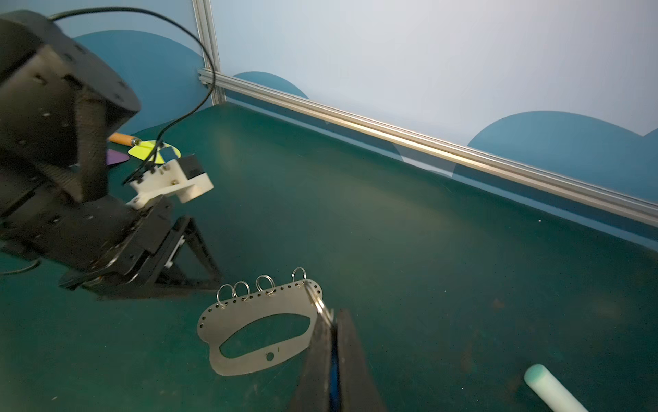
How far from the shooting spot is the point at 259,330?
10.72 inches

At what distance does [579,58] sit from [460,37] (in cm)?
19.1

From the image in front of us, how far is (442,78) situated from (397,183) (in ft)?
0.740

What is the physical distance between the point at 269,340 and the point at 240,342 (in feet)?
0.108

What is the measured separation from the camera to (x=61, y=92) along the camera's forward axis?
0.458ft

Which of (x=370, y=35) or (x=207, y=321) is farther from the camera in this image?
(x=370, y=35)

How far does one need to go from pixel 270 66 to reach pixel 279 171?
1.090ft

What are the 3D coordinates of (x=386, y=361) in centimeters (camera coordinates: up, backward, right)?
(-18.4, -26.0, 6.2)

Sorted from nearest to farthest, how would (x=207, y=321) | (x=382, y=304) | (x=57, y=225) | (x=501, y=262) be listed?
(x=57, y=225) < (x=207, y=321) < (x=382, y=304) < (x=501, y=262)

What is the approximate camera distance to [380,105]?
57.2 cm

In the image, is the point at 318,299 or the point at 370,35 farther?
the point at 370,35

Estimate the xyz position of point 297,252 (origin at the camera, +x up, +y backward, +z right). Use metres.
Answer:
(-0.095, -0.360, -0.052)

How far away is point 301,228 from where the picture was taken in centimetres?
39.8

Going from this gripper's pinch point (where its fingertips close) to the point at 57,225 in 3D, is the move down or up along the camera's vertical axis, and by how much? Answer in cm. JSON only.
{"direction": "up", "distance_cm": 2.6}

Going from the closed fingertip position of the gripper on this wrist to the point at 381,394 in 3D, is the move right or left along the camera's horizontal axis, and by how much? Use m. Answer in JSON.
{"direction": "right", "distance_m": 0.053}

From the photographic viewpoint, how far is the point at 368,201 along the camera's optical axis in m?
0.468

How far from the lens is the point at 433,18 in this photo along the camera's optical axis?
447 millimetres

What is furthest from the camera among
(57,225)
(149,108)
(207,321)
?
(149,108)

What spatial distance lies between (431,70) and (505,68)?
129 millimetres

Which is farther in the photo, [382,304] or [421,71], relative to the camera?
[421,71]

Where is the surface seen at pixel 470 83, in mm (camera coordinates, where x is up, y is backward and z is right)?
(198, -469, 283)

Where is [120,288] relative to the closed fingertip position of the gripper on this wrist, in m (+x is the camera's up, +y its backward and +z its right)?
(-0.022, -0.083, -0.161)

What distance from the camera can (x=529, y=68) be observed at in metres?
0.419

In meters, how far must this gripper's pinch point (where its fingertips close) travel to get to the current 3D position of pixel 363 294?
0.244

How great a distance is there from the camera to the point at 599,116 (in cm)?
40.7

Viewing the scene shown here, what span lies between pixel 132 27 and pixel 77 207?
2.011ft

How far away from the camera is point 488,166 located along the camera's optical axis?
18.86 inches
